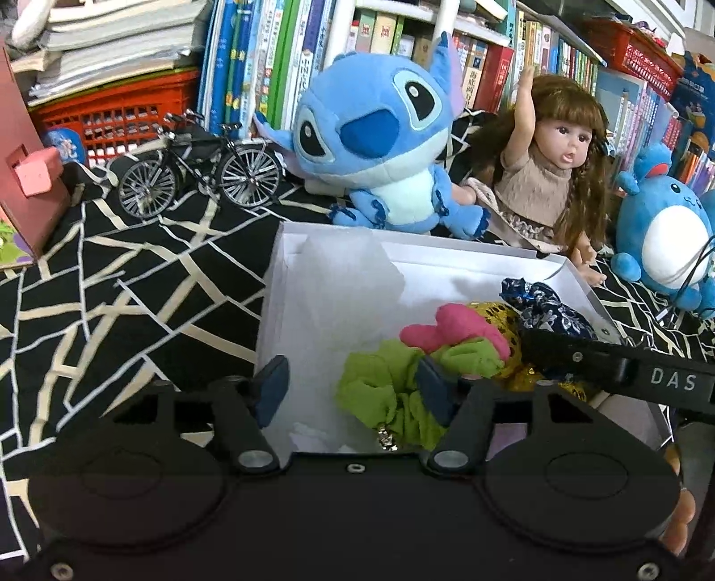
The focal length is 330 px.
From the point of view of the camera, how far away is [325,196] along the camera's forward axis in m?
0.384

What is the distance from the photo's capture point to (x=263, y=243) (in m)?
0.296

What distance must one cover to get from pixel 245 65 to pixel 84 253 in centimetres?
24.7

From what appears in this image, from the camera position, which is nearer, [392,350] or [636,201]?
[392,350]

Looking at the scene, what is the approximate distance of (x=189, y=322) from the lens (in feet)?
0.690

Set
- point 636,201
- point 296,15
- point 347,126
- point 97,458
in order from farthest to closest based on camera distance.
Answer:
point 636,201 > point 296,15 > point 347,126 > point 97,458

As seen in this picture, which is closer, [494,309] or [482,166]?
[494,309]

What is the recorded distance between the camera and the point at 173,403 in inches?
3.04

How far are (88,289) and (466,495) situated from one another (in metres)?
0.285

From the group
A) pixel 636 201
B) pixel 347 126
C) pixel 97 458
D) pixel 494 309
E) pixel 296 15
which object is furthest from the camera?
pixel 636 201

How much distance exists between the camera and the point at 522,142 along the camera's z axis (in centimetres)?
31.6

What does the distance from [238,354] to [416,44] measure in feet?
1.298

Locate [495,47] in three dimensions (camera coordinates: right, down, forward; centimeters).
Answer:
(17.8, -29.7, 31.8)

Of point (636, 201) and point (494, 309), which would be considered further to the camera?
point (636, 201)

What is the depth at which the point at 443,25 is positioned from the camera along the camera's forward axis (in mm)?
275

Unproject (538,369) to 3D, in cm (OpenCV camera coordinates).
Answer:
(10.6, 5.1, 16.7)

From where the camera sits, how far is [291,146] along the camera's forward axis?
309 millimetres

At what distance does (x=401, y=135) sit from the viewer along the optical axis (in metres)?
0.248

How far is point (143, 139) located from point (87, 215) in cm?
10.6

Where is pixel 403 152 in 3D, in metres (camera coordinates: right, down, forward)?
(0.039, -0.107, 0.260)

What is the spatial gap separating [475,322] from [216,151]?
29.2 cm

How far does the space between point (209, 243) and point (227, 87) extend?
6.96 inches

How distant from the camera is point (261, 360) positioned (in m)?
0.162
